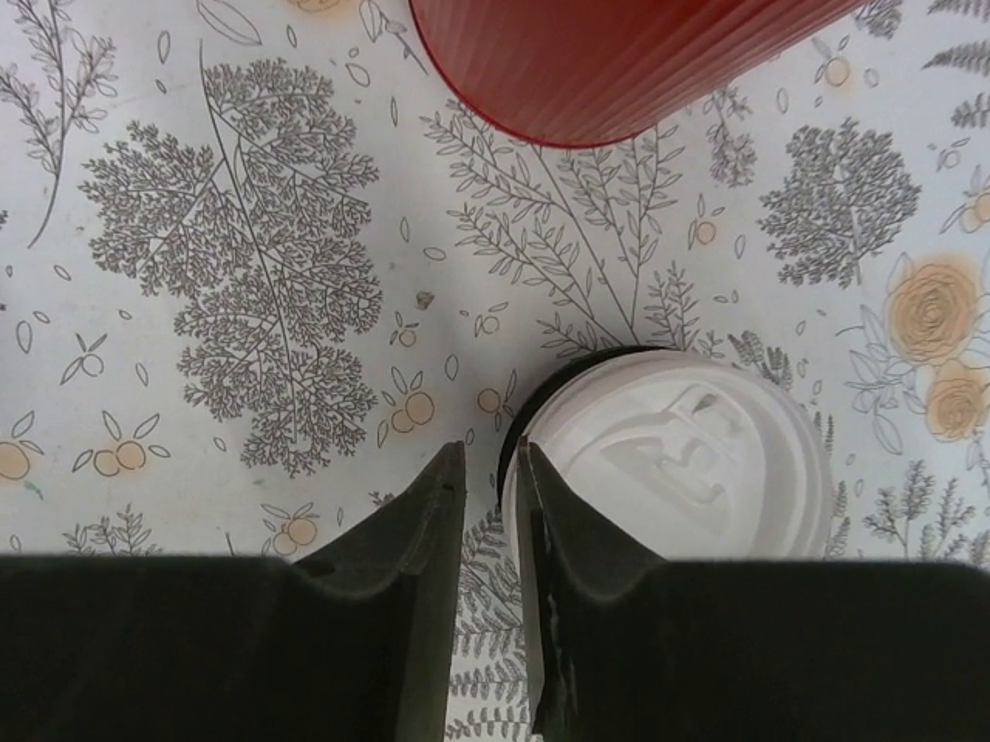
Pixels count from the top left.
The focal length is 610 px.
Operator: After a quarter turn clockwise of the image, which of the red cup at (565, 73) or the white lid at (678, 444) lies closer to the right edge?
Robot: the red cup
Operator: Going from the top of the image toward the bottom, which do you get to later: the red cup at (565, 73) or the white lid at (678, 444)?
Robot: the white lid
